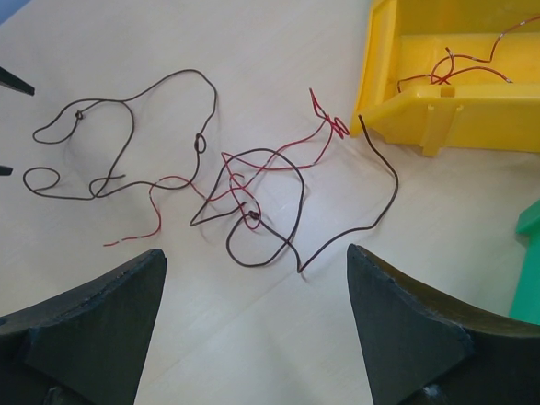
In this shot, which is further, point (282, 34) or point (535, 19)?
point (282, 34)

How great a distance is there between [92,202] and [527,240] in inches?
13.64

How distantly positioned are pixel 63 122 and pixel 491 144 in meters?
0.396

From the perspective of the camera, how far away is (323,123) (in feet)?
0.959

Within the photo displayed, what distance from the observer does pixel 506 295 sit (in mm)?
223

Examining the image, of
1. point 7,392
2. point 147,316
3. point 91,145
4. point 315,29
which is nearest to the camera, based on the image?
point 7,392

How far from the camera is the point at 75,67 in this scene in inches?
16.03

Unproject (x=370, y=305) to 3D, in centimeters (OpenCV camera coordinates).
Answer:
(3.2, 3.3, 11.6)

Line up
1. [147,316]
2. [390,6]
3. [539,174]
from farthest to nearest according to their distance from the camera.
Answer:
[390,6] > [539,174] > [147,316]

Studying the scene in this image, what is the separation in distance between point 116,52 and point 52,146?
0.402ft

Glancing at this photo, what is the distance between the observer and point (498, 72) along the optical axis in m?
0.268

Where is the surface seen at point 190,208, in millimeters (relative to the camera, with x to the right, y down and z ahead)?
(-66, 5, 304)

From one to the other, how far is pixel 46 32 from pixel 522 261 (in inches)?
21.50

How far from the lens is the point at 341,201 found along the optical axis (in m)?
0.272

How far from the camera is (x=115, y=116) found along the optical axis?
36.4 cm

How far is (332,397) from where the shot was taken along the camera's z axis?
22.9 cm

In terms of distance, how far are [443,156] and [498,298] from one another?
102 millimetres

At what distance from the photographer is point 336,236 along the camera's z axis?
0.264 metres

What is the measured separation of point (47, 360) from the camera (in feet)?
0.227

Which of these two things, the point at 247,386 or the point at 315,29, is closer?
the point at 247,386

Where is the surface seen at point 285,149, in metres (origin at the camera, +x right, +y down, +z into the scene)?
(0.013, -0.043, 0.299)

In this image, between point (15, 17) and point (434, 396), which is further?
point (15, 17)

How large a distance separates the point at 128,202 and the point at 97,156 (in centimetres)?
6.7
